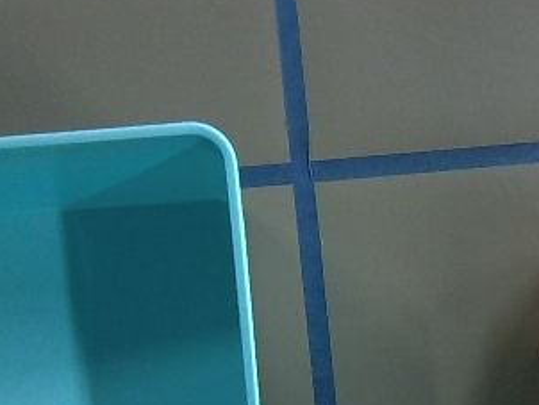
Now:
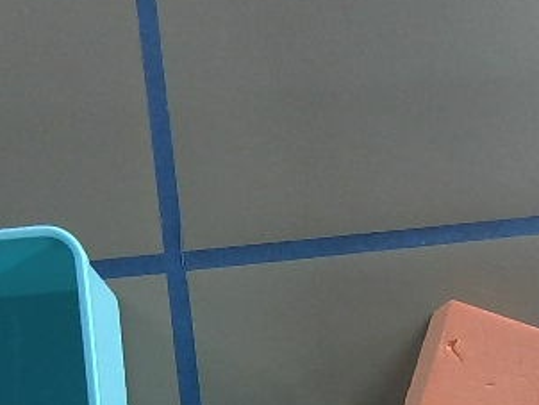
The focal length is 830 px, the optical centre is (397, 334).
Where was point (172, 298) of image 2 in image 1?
[298, 212]
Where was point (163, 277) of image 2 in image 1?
[289, 188]
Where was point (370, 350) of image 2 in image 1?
[509, 273]
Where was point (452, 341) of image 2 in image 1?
out of view
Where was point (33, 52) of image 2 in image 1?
out of view
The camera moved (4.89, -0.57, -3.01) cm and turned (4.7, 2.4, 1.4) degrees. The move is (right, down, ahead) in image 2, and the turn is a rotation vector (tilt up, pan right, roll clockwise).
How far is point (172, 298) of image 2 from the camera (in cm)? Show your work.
Same point in image 1: (298, 212)
Lens distortion: small
Without the rotation = (298, 212) rotated by (-4.7, -2.4, -1.4) degrees = (261, 283)
Parallax in x = 261 - 172 = 89 px
Pixels from centre = 261 - 397 = -136 px
Depth = (focal length * move right - pixels from centre * move ahead) / parallax = (830 * 4.89 - (-136) * (-3.01)) / 89 = (4058.7 - 409.36) / 89 = 3649.34 / 89 = 41.0 cm
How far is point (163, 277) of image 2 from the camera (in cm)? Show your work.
Same point in image 1: (289, 188)
Lens distortion: small
Without the rotation = (289, 188) rotated by (-4.7, -2.4, -1.4) degrees = (252, 260)
Parallax in x = 252 - 163 = 89 px
Pixels from centre = 252 - 397 = -145 px
Depth = (focal length * move right - pixels from centre * move ahead) / parallax = (830 * 4.89 - (-145) * (-3.01)) / 89 = (4058.7 - 436.45) / 89 = 3622.25 / 89 = 40.7 cm
